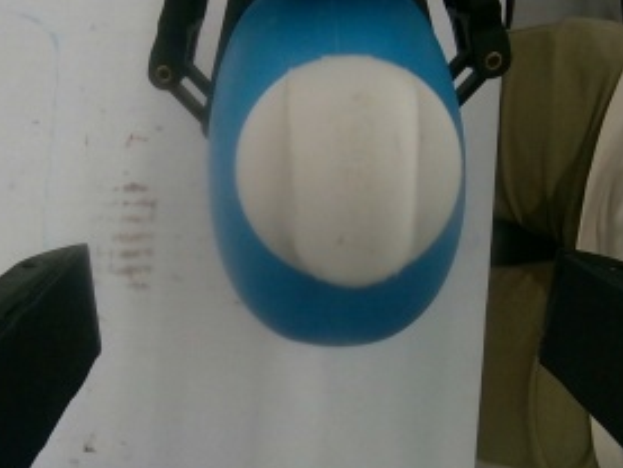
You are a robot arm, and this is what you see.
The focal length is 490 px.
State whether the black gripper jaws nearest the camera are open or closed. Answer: Wide open.
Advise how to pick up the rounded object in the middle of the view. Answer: Grip it evenly from both sides with gentle pressure, since its smooth, curved surface could slip.
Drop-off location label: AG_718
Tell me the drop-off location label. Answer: The drop-off location label is AG_718.
Is the surface at (241,417) at less than 6 inches from the camera? Answer: No
I need to know: is the white cap at pixel (349,165) over 6.1 inches from the camera? Answer: No
Do you think the surface at (545,183) or the surface at (318,167) is closer to the camera? Answer: The surface at (318,167)
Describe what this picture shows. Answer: A smooth blue rounded object with a white circular part on its face is seen over a pale surface, with black gripper jaws at the lower left and right, black jointed parts at the top, and olive-brown fabric on the right.
